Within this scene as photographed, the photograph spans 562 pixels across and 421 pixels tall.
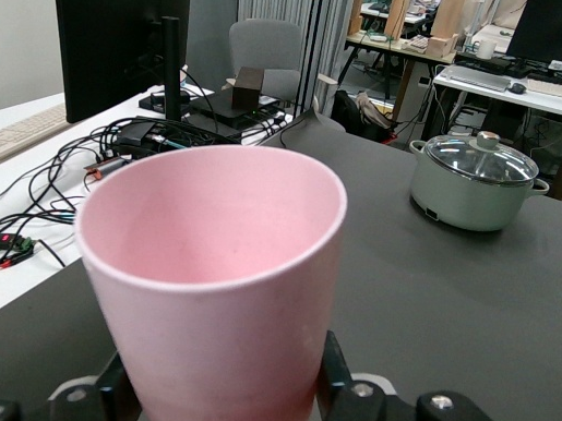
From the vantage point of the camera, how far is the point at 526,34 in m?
2.273

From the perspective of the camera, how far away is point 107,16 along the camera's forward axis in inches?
32.85

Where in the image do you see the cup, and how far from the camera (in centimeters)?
(217, 293), 8.0 centimeters

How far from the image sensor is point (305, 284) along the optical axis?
9.0 cm

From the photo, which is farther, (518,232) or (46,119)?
(46,119)

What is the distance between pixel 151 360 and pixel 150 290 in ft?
0.084

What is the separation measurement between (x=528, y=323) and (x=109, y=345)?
0.692 meters

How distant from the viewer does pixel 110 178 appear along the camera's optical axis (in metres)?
0.117

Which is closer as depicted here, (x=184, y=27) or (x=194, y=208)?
(x=194, y=208)

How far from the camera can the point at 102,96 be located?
901mm

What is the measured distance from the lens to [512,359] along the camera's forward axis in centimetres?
67.6

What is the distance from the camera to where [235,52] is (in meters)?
2.217

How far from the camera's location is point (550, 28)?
87.67 inches

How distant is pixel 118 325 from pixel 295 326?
0.040 m

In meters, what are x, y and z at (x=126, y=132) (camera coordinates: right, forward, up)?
(-0.394, 1.054, 0.199)

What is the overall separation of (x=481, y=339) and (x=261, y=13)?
2.259 metres

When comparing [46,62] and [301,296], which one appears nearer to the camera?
[301,296]

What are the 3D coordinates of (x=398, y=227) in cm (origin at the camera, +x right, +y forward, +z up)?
(25.9, 94.7, -3.7)
